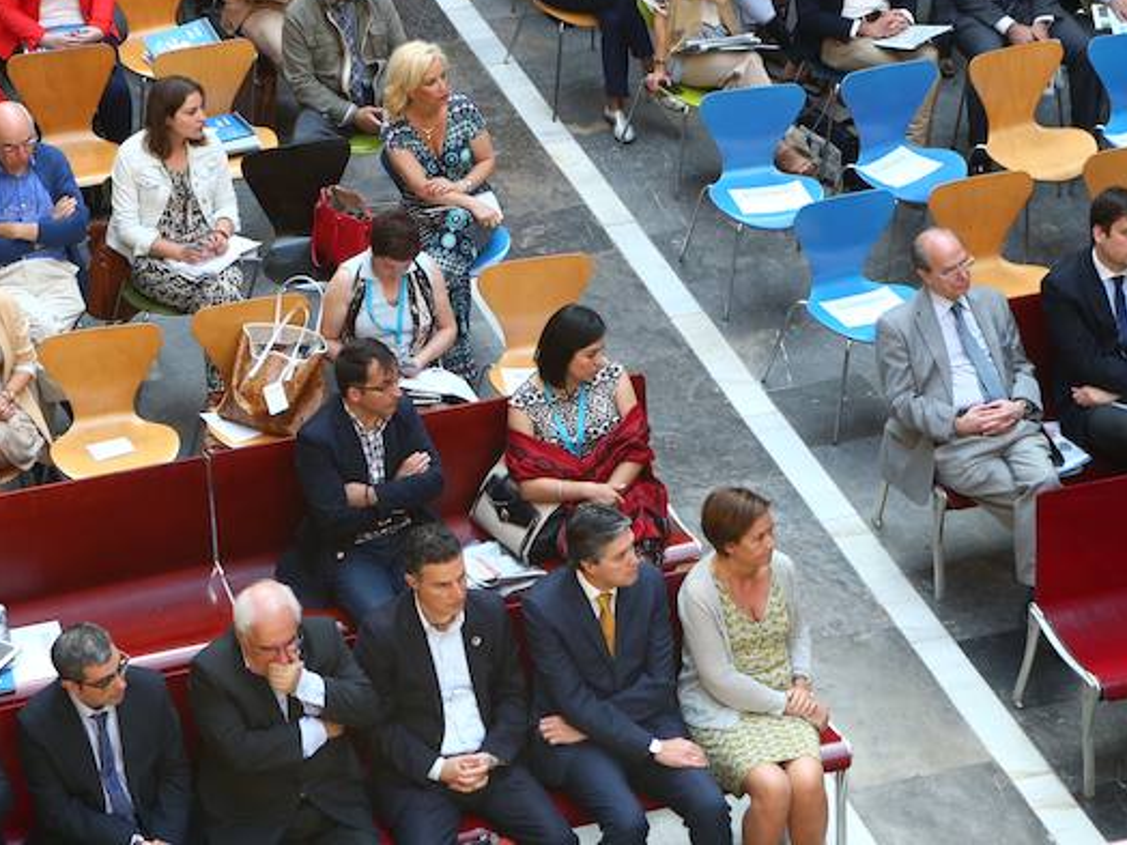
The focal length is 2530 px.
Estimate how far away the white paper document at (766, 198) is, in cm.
950.0
